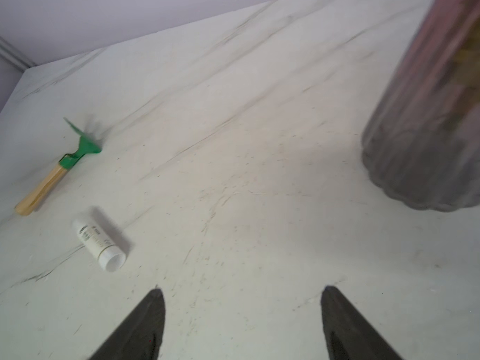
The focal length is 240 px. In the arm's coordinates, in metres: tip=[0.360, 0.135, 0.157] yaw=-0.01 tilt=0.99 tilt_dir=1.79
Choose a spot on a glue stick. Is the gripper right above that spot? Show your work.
Glue stick: pixel (100, 245)
Going straight down, the gripper lands at: (292, 302)
Gap right in the picture: about -0.225 m
Gap up in the picture: about 0.055 m
Picture right, in the arm's axes = (cos(yaw), sin(yaw)) = (cos(-0.01), sin(-0.01)) = (1.000, -0.010)
Picture up, in the arm's axes = (-sin(yaw), cos(yaw)) = (0.010, 1.000)
Move = gap right * picture right + gap up * picture up = -0.225 * (1.000, -0.010) + 0.055 * (0.010, 1.000) = (-0.224, 0.057) m
New position = tip + move = (0.360, 0.135) + (-0.224, 0.057) = (0.136, 0.192) m
Length of the move = sqrt((-0.224)^2 + 0.057^2) = 0.231 m
Lined up (within 0.02 m)? 0.231 >= 0.02, so no
